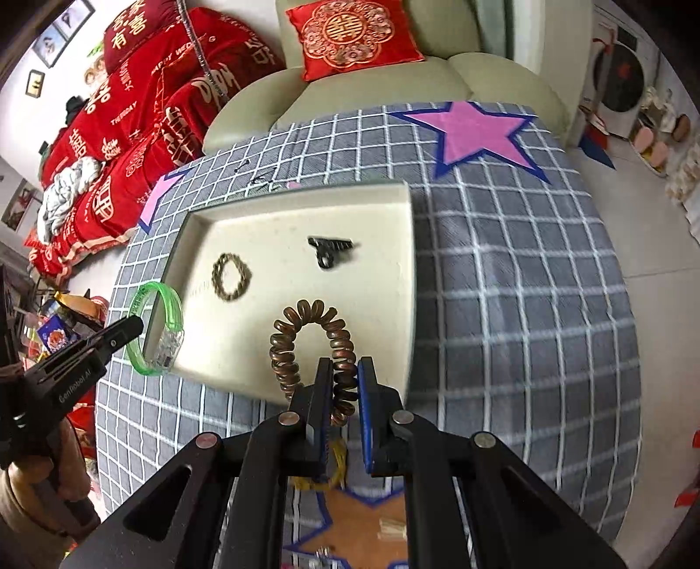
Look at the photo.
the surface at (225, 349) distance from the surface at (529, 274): 12.3 in
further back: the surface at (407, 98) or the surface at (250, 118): The surface at (250, 118)
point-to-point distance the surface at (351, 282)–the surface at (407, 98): 21.1 in
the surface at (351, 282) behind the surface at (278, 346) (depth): 5.0 in
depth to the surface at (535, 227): 8.8 in
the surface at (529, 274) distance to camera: 8.3 in
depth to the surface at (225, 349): 10.2 in
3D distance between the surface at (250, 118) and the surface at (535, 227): 28.2 in
